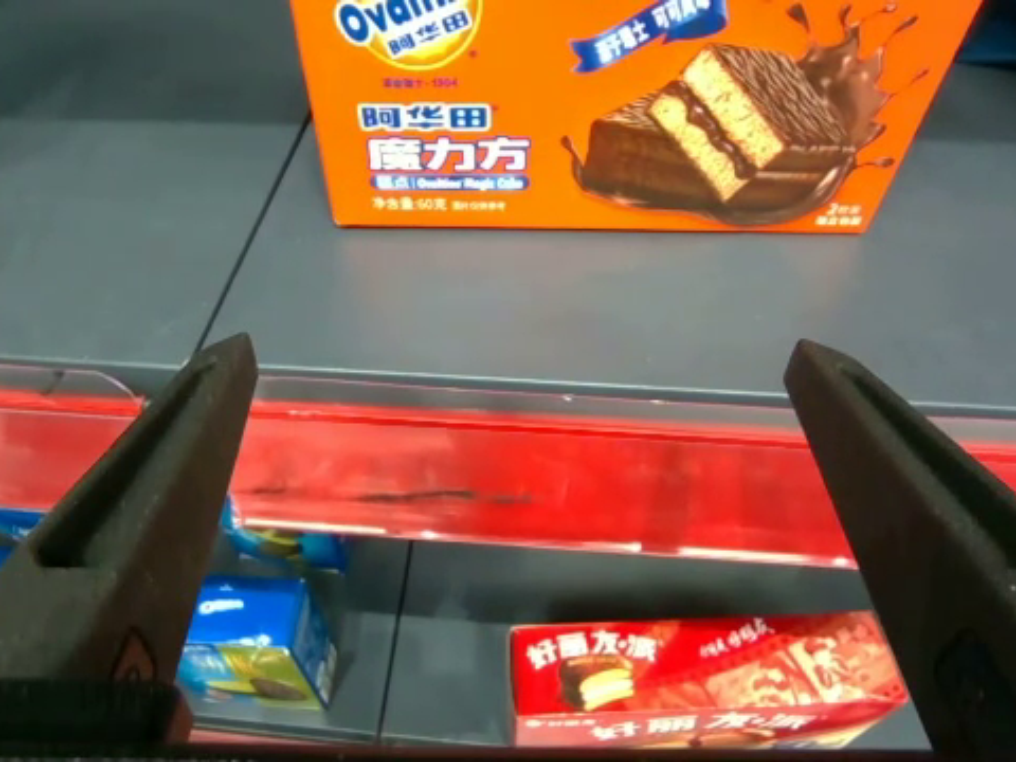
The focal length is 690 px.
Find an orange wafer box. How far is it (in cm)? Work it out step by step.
Location: (623, 115)
Edge pixels: (314, 116), (921, 116)
Apparent span = 921 - 314 = 607 px
Real span ≈ 18.7 cm
Depth = focal length * real span / apparent span = 690 * 18.7 / 607 = 21.3 cm
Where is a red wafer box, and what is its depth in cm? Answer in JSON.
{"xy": [756, 680], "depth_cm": 44.9}
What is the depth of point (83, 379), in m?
0.203
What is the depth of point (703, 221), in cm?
24.3
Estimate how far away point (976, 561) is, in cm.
7.7
